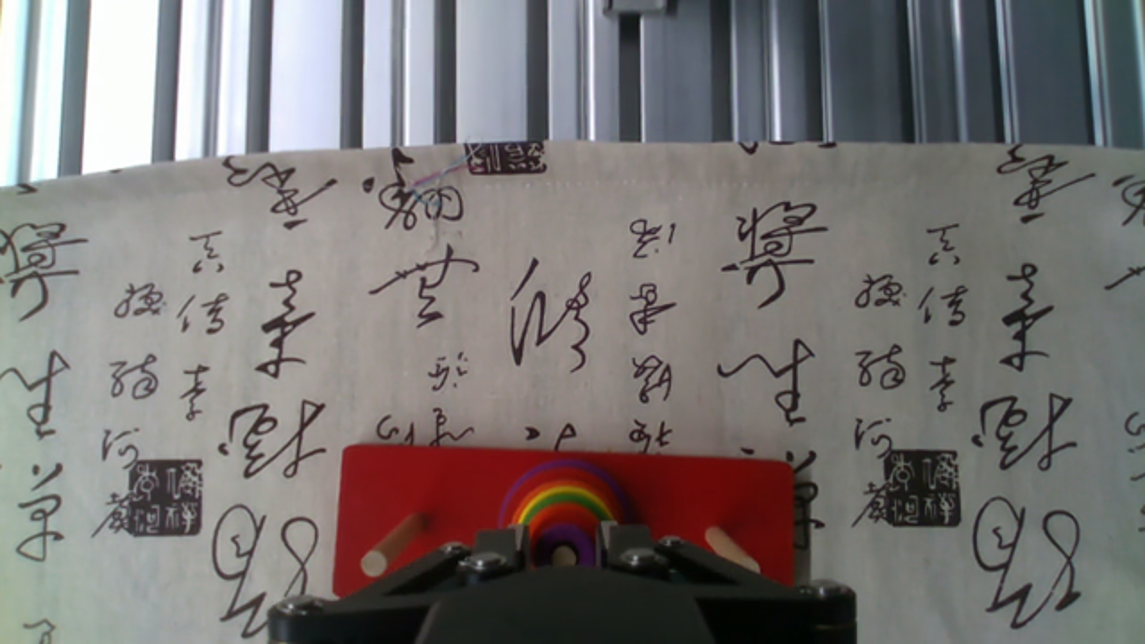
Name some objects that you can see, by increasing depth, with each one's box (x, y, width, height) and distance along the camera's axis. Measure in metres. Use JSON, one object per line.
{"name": "rainbow stacking ring", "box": [497, 460, 135, 107], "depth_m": 0.280}
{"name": "red wooden peg board", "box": [333, 445, 461, 152], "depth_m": 0.317}

